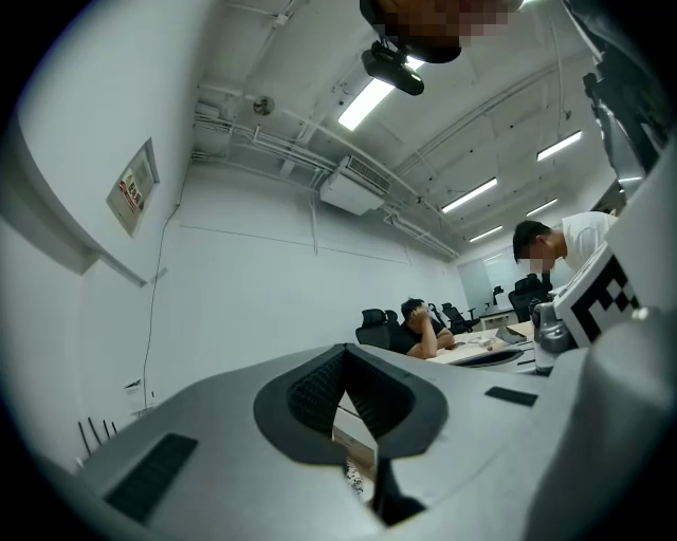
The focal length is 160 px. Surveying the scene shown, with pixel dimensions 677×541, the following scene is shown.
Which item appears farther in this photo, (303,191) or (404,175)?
(404,175)

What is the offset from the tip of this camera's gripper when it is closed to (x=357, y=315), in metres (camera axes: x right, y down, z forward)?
(0.210, 0.563, 2.004)

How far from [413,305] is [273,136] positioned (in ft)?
7.003

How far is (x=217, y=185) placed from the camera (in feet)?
4.699

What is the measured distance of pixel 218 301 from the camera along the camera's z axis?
121.0cm

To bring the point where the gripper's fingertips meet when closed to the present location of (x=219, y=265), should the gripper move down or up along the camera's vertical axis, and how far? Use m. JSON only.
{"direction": "up", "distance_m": 0.095}

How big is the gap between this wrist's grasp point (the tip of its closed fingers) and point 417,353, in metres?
1.049

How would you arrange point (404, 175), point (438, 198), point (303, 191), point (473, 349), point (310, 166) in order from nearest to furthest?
point (473, 349) < point (310, 166) < point (303, 191) < point (404, 175) < point (438, 198)

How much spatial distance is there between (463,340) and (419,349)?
0.458 metres

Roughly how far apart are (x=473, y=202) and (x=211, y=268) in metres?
5.823

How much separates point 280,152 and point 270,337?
6.706 feet

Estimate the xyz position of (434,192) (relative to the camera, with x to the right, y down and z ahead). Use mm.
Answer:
(2121, -1766, 3131)

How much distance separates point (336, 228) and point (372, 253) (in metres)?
0.782

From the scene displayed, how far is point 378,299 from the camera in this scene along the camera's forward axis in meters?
2.462

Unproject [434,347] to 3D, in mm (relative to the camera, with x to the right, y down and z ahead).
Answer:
(584, 484, 862)

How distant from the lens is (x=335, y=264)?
2.165 metres

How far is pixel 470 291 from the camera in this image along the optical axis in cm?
491.6

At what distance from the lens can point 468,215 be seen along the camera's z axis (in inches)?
164.71

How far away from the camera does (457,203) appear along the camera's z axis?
239.8cm

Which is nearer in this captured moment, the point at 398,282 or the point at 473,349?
the point at 473,349

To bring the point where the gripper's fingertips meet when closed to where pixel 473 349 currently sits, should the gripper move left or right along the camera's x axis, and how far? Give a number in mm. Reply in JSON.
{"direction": "right", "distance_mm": 811}

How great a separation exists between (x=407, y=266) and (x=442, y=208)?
1387mm

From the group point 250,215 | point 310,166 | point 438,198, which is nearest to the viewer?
point 250,215

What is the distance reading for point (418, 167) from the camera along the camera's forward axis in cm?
249.1

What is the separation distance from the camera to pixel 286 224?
187.6 centimetres

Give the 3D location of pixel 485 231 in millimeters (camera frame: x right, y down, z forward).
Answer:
(4666, -1244, 4074)

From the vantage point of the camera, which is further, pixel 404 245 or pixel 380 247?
pixel 404 245
